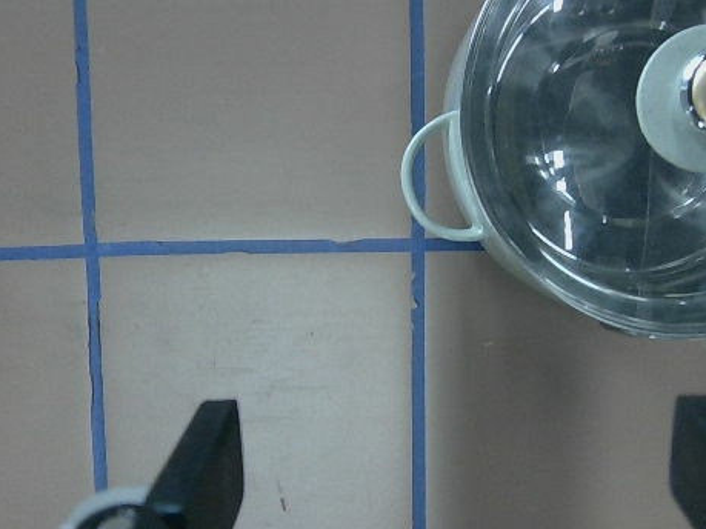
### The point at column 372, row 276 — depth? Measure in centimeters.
Roughly 52.1 cm.

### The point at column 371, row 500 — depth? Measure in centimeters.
Roughly 54.0 cm.

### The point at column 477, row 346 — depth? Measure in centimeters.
Roughly 52.0 cm.

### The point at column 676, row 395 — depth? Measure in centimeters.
Roughly 51.2 cm.

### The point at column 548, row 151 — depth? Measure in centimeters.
Roughly 44.4 cm.

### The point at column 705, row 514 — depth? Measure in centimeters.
Roughly 12.6 cm.

